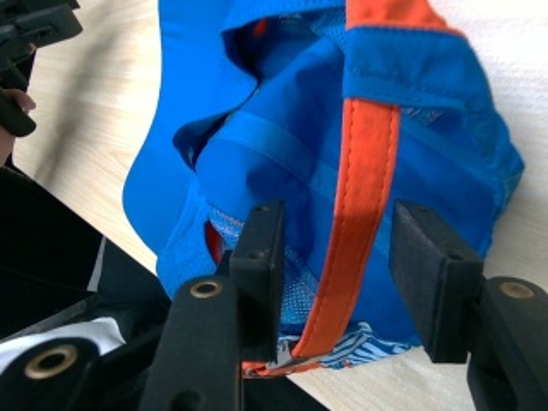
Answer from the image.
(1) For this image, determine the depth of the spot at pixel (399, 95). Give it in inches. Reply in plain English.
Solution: Roughly 3.8 inches.
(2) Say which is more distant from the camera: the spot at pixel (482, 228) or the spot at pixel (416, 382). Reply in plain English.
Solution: The spot at pixel (416, 382) is further.
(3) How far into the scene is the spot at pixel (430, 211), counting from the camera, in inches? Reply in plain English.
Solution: Roughly 3.5 inches.
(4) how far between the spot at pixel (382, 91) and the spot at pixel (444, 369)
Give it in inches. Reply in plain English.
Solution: About 4.1 inches, straight-line.
